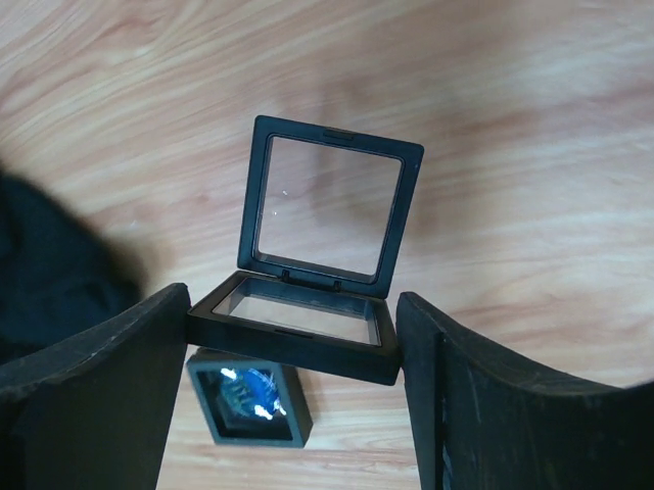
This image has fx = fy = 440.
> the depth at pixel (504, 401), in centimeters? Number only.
6.6
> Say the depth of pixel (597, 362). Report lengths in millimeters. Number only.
221
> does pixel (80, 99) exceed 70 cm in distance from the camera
no
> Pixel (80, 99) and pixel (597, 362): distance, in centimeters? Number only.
32.7
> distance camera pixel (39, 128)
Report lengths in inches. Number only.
11.2
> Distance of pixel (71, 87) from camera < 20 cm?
no
